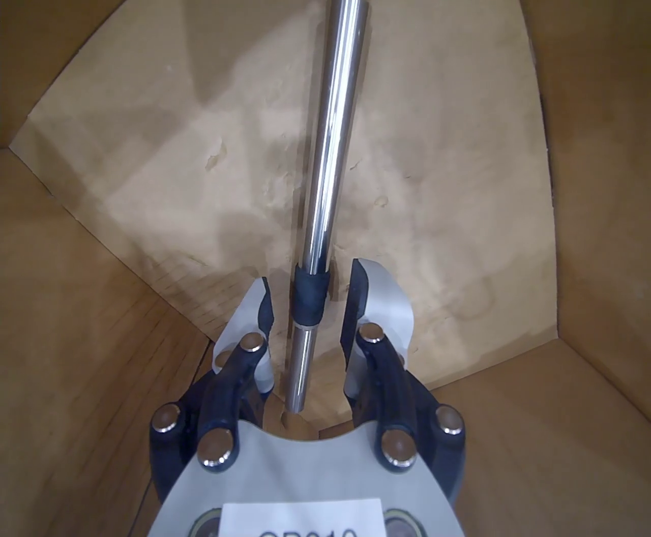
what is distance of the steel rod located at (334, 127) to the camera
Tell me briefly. In camera coordinates, the steel rod located at (334, 127) has a depth of 9.5 cm.
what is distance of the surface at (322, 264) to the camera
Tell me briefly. In camera coordinates, the surface at (322, 264) has a depth of 12.1 cm.
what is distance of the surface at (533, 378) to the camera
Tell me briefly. In camera coordinates, the surface at (533, 378) has a depth of 16.9 cm.
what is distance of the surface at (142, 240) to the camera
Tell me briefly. In camera coordinates, the surface at (142, 240) has a depth of 13.3 cm.
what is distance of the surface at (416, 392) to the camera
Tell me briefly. In camera coordinates, the surface at (416, 392) has a depth of 7.5 cm.
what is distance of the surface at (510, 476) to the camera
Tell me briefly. In camera coordinates, the surface at (510, 476) has a depth of 13.6 cm.
